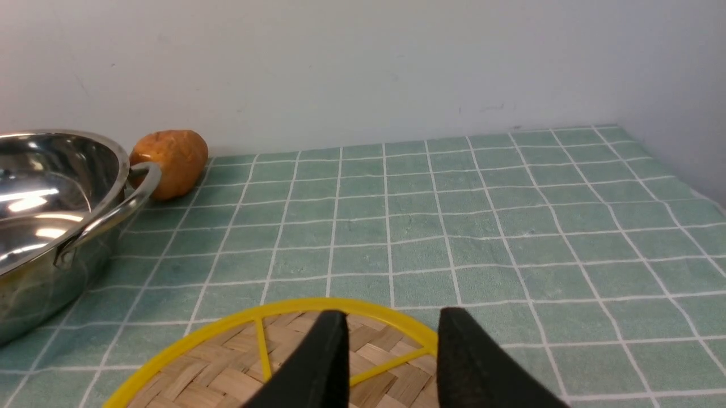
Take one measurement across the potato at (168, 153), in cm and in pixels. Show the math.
Real span ≈ 5.8 cm
Endpoints: (155, 132), (191, 190)
Apparent span = sqrt((191 - 155)^2 + (190 - 132)^2) = 68 px
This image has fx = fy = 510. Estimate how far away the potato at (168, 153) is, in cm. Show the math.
Depth = focal length * real span / apparent span = 510 * 5.8 / 68 = 43.5 cm
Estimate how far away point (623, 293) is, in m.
0.32
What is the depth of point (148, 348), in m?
0.32
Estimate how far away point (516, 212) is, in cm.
40.3
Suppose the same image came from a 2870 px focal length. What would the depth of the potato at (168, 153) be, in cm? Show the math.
Depth = focal length * real span / apparent span = 2870 * 5.8 / 68 = 244.8 cm
